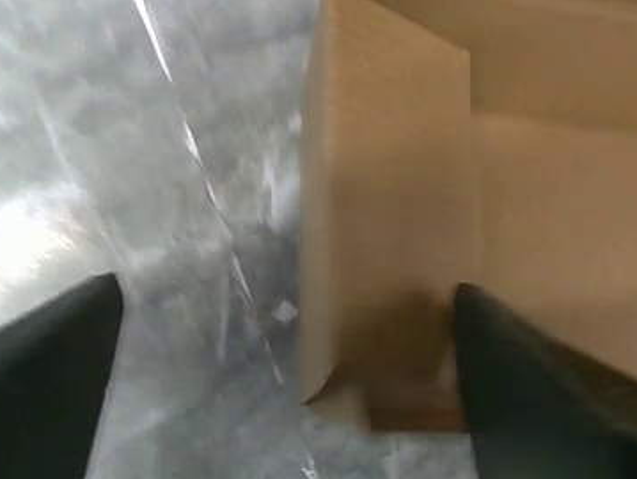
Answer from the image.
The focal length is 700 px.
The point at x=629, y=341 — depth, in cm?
~22.0 cm
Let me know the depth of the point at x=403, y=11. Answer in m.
~0.170 m
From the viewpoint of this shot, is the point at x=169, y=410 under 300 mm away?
Yep
